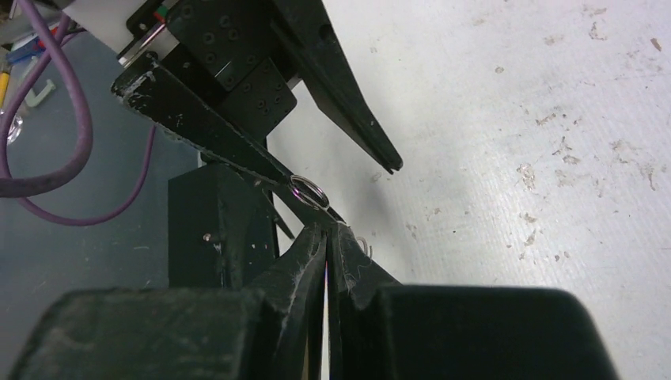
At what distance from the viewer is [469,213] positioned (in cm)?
27.7

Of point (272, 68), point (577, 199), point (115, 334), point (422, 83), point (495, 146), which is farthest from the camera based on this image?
point (422, 83)

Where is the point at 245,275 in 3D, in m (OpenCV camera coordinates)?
(-0.086, 0.085, 0.337)

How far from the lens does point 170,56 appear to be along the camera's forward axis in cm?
14.6

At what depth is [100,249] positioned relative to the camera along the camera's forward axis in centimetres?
42.6

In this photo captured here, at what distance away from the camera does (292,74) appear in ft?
0.662

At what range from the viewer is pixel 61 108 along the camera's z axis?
56.7 cm

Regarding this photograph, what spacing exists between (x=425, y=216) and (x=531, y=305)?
26.3cm

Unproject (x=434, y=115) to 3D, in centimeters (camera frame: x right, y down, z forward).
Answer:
(9.3, -6.8, 31.4)

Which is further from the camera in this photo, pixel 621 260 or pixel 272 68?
pixel 621 260

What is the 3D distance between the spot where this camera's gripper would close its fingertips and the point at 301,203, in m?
0.033

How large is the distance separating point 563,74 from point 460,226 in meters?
0.154

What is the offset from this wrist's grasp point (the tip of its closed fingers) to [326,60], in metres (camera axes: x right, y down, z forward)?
(0.000, -0.078, 0.010)

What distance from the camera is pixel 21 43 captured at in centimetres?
67.3

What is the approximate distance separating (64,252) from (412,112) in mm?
477

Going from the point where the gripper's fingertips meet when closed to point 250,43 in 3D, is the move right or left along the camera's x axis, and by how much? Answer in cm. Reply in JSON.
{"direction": "left", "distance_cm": 3.6}

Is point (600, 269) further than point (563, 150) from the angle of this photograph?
No

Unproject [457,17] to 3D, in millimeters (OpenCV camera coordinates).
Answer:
(123, -169, 336)

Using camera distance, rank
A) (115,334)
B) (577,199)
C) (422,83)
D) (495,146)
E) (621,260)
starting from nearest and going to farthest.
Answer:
1. (115,334)
2. (621,260)
3. (577,199)
4. (495,146)
5. (422,83)

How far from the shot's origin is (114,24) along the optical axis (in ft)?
0.439

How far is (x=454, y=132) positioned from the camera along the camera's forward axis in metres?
0.302

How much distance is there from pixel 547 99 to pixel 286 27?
236 millimetres

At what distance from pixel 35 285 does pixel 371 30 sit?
53.9 cm

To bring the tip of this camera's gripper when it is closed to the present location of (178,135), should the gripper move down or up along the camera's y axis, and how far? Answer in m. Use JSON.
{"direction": "up", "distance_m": 0.041}

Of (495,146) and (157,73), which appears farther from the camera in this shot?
(495,146)

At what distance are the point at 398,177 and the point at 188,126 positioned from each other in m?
0.203

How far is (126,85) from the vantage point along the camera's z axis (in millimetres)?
128
